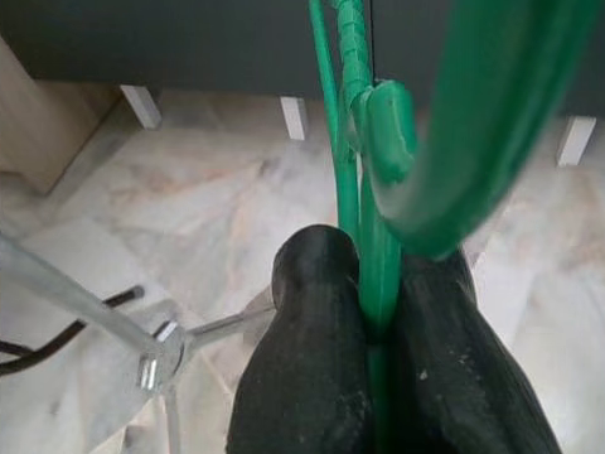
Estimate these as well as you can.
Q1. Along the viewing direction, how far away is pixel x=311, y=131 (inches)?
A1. 44.1 inches

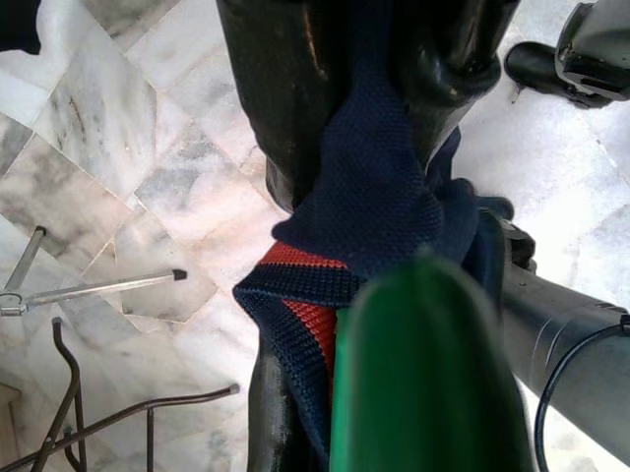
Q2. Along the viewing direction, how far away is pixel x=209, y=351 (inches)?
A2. 41.6 inches

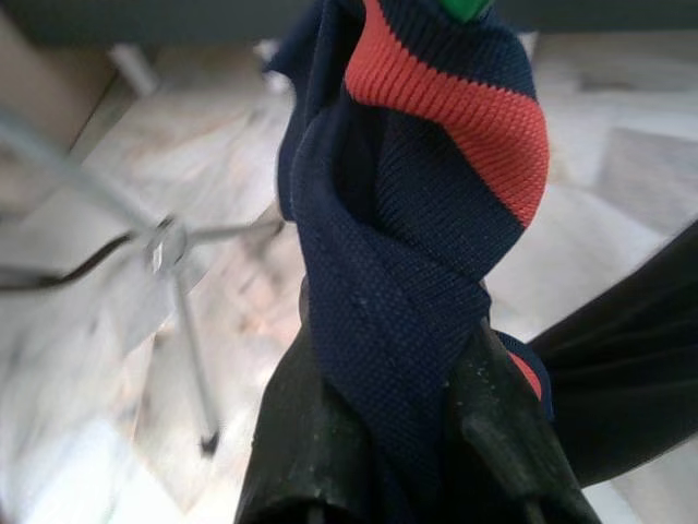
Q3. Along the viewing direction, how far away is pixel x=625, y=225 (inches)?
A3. 32.4 inches

